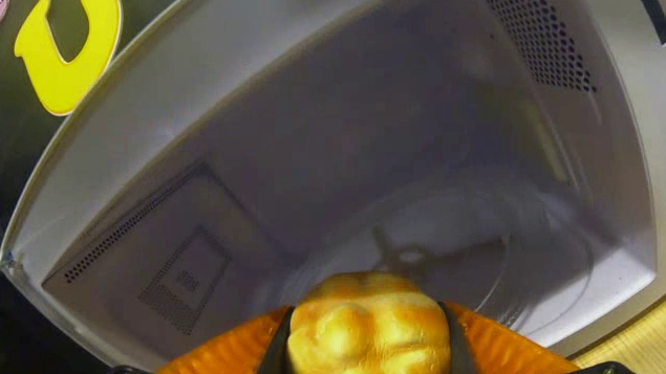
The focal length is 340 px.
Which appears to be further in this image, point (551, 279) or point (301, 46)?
point (551, 279)

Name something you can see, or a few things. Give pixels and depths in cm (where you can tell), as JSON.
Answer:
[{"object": "golden bread bun", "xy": [367, 354], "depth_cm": 10.3}, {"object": "round glass turntable", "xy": [516, 260]}]

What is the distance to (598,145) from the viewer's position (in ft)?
0.38

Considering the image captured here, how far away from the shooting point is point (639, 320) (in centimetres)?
11.2

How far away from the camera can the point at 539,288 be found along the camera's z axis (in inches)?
6.36

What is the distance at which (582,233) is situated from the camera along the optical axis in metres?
0.16

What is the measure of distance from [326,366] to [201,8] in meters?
0.13

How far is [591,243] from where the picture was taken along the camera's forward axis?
0.15 meters

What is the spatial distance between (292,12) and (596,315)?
19.2 centimetres

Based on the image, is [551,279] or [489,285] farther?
[489,285]

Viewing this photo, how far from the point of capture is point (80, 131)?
9.3 centimetres

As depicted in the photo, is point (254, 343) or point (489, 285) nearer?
point (254, 343)

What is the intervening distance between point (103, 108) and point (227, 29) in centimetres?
5.0

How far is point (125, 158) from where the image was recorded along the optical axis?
0.322 ft

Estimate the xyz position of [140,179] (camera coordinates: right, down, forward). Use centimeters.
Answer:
(-6.5, -0.2, 10.3)

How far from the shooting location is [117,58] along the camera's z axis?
8.2 centimetres

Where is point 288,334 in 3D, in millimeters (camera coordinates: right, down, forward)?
(-18, 65, 120)
